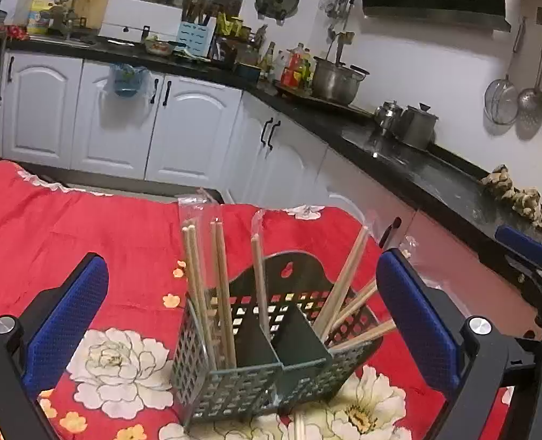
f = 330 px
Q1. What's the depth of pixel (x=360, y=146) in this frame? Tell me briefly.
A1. In this image, the depth of pixel (x=360, y=146) is roughly 817 millimetres.

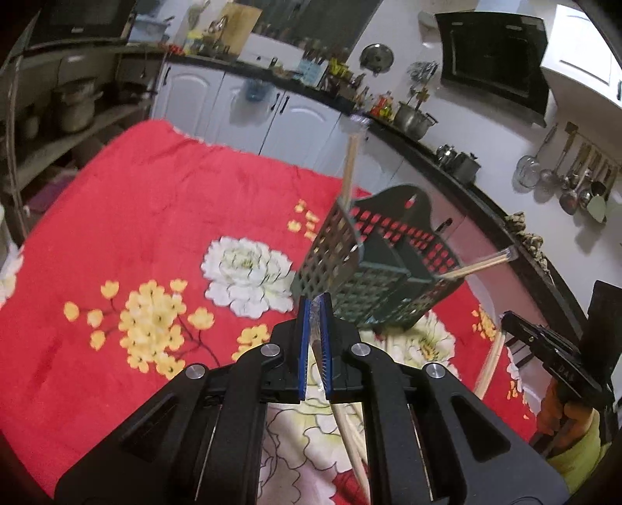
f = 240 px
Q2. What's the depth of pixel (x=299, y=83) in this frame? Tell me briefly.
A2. In this image, the depth of pixel (x=299, y=83) is roughly 1558 millimetres.

